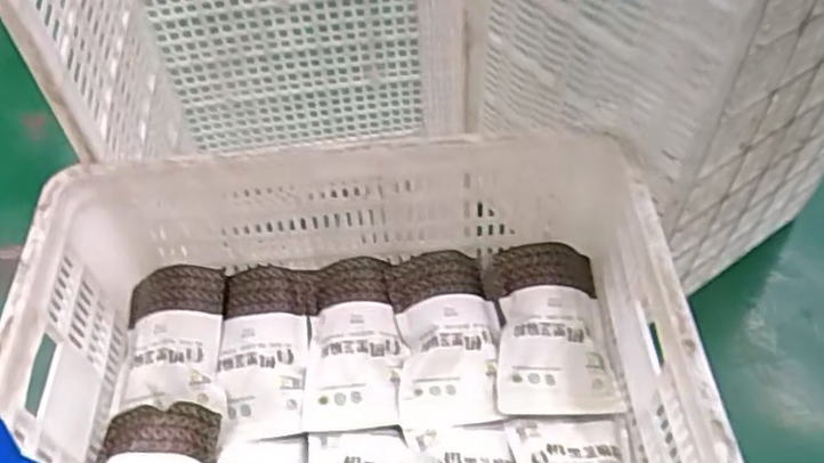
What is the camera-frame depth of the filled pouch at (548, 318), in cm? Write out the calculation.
Opposite edges: (556, 242), (556, 416)
Physical size across the line of sight: about 20.1 cm
Size in pixels = 416 - 242 = 174 px
Focal length: about 740 px
Depth = focal length * physical size / size in pixels = 740 * 20.1 / 174 = 85.5 cm
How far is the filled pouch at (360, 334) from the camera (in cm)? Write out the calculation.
Opposite edges: (367, 257), (349, 430)
Physical size across the line of sight: about 20.1 cm
Size in pixels = sqrt((367 - 349)^2 + (430 - 257)^2) = 174 px
Depth = focal length * physical size / size in pixels = 740 * 20.1 / 174 = 85.5 cm
